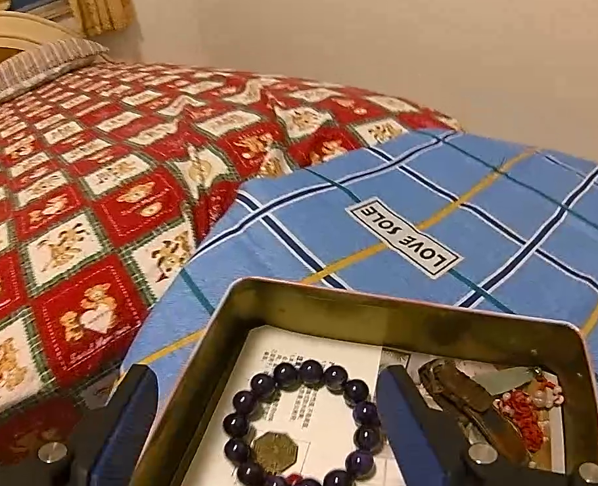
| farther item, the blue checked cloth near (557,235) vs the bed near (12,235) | the bed |
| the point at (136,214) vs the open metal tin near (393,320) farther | the point at (136,214) |
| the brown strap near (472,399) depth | 18.3 centimeters |
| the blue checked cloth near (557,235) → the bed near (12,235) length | 55.4 centimeters |
